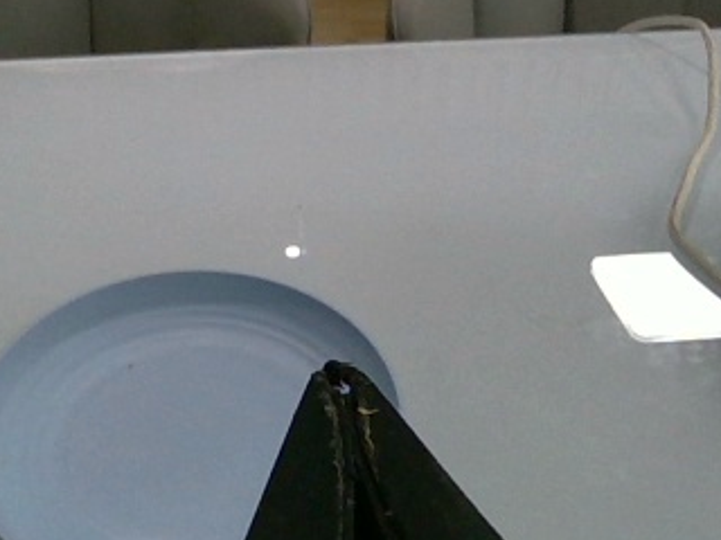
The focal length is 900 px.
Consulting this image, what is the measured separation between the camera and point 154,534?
1.265ft

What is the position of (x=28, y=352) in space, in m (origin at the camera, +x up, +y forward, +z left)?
(-0.042, 0.440, 0.167)

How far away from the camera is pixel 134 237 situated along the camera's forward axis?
559 millimetres

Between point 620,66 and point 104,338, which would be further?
point 620,66

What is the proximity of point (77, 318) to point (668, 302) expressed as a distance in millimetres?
329

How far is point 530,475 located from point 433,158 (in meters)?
0.28

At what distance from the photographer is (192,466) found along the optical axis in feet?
1.36

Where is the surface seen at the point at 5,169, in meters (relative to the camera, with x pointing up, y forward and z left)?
(0.071, 0.616, 0.254)

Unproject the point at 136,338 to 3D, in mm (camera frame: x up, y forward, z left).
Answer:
(-37, 473, 119)

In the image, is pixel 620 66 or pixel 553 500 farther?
pixel 620 66

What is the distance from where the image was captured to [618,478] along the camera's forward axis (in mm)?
438

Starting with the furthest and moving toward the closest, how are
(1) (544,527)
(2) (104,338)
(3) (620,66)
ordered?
(3) (620,66) > (2) (104,338) > (1) (544,527)

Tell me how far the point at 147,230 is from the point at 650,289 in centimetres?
30.3

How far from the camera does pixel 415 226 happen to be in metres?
0.59

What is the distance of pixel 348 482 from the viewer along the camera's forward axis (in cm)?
8.1

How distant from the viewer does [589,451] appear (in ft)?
1.47

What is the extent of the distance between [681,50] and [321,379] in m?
0.82

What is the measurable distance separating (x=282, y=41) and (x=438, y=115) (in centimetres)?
25.0

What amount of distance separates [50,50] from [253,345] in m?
0.61

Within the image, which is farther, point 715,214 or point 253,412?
point 715,214

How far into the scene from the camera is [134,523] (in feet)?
1.27

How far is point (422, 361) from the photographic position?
0.48 m

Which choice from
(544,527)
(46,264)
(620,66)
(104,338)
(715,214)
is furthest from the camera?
(620,66)
